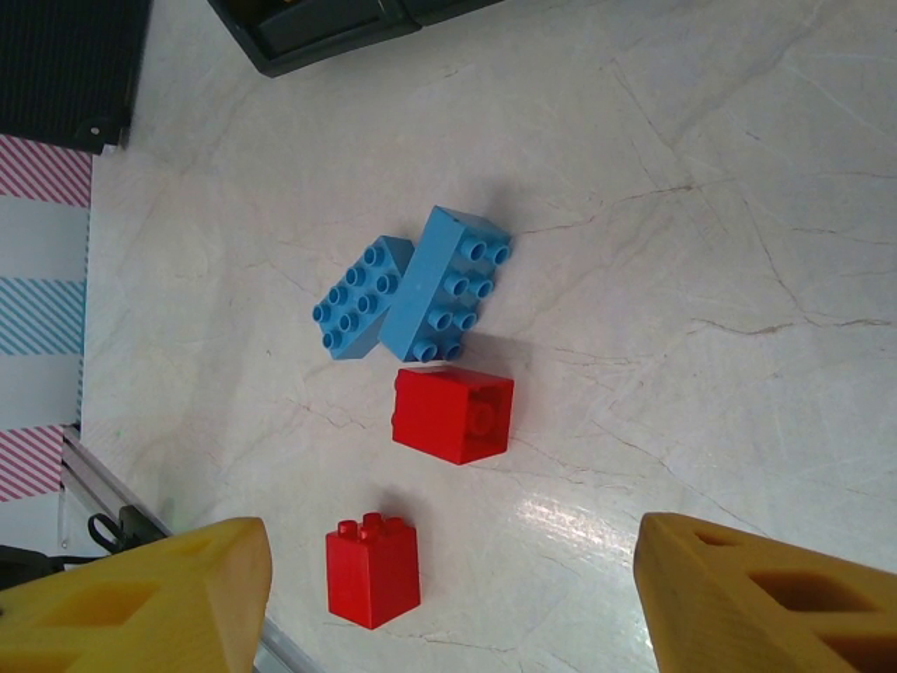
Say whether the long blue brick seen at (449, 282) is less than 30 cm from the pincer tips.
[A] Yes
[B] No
A
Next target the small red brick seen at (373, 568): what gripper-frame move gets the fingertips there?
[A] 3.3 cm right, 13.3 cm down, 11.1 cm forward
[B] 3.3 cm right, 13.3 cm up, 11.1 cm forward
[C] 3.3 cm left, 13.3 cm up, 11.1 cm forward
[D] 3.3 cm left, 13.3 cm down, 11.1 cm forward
D
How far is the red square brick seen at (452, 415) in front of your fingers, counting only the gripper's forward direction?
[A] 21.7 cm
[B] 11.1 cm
B
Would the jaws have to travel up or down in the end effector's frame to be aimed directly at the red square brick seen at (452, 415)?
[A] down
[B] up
A
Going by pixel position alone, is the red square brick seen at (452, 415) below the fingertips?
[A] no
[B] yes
A
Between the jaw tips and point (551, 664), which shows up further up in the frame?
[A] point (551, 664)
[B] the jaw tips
B
